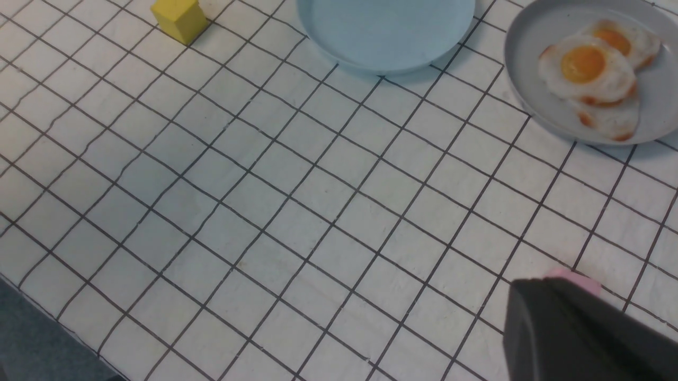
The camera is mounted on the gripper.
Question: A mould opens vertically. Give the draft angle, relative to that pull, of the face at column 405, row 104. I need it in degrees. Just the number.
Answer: 90

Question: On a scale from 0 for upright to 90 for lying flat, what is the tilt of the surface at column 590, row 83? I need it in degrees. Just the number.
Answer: 65

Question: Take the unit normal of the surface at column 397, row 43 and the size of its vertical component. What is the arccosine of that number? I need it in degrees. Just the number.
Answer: 2

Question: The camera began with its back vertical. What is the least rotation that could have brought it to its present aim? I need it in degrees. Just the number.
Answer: 66

